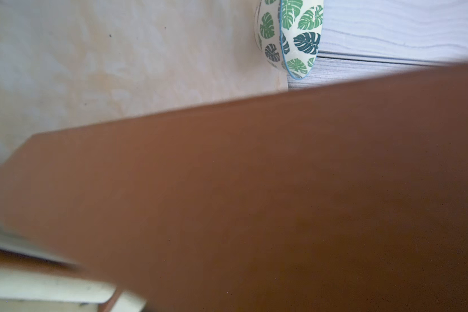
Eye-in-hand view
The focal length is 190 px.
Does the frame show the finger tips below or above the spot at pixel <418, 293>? In the frame, the finger tips are above the spot at pixel <418, 293>.
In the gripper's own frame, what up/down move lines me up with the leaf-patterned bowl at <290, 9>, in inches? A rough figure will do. For the arm to point straight at the leaf-patterned bowl at <290, 9>, its up/down shift in gripper coordinates is 5 in up.
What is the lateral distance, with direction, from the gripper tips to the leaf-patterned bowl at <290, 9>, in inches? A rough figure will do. Roughly 3 in to the right for the leaf-patterned bowl at <290, 9>.
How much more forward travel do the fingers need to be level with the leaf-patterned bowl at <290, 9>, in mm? 218 mm.
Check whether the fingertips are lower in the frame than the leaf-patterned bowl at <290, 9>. Yes.
